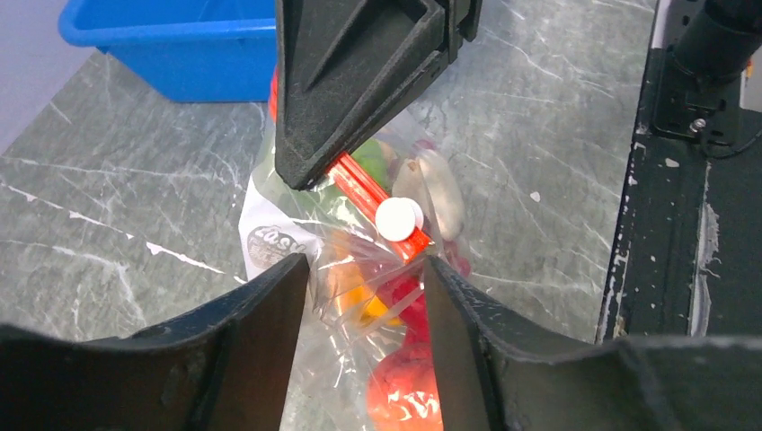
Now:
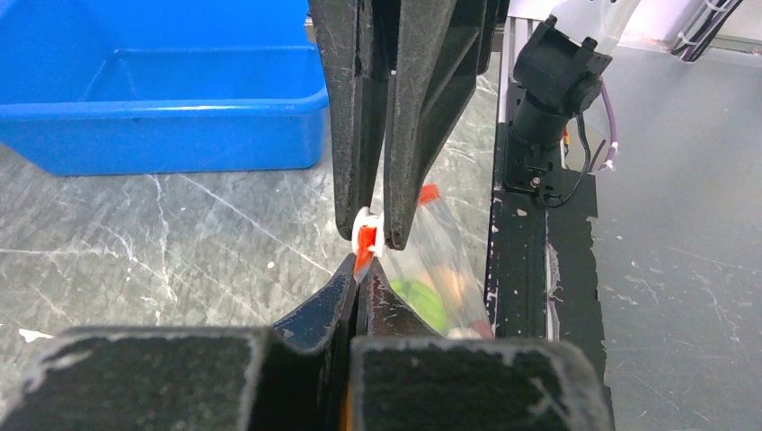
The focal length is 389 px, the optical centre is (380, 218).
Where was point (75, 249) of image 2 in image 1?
[189, 173]
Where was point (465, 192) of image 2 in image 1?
[597, 134]
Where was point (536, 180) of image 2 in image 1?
[699, 122]
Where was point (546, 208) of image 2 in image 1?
[709, 159]
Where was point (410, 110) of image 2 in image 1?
moved
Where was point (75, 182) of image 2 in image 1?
[189, 109]
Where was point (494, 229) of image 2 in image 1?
[632, 181]
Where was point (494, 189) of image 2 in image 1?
[637, 131]
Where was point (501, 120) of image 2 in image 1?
[656, 45]
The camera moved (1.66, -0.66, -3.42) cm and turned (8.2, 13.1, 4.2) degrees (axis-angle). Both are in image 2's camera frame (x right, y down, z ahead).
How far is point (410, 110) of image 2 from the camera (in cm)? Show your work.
In image 1: it moved, so can't triangulate
Estimated depth ≈ 10.5 cm
